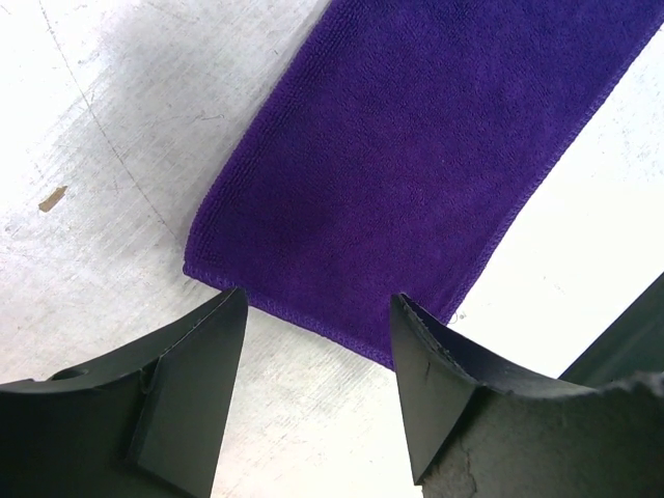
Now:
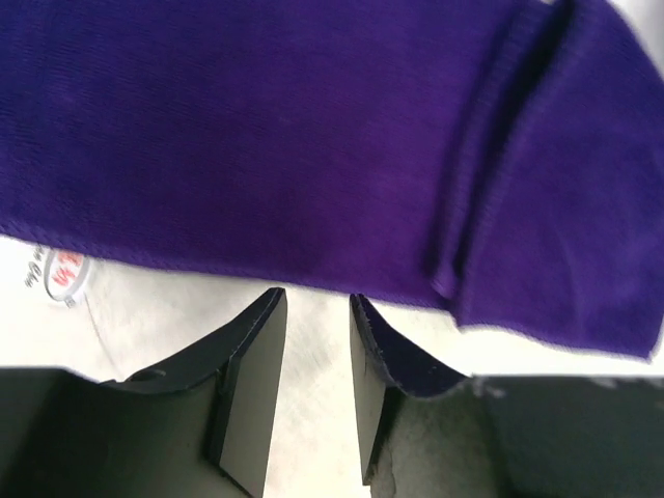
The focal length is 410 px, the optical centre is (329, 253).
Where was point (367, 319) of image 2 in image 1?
on the gripper
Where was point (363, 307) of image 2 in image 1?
on the gripper
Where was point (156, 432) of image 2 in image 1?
on the gripper
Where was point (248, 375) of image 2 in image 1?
on the gripper
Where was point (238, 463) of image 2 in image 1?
on the gripper
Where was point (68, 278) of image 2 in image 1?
out of view
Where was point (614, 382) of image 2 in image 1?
on the gripper
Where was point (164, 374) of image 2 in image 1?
on the gripper
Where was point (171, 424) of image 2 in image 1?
on the gripper
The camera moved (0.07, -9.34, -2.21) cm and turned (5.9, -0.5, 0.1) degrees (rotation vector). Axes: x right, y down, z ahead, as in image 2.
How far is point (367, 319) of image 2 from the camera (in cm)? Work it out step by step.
Match in image 1: it moves with the camera, so can't triangulate
Depth by eye: about 11.2 cm
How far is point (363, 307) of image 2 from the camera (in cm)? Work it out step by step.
Match in image 1: it moves with the camera, so can't triangulate
Depth by eye: about 12.2 cm
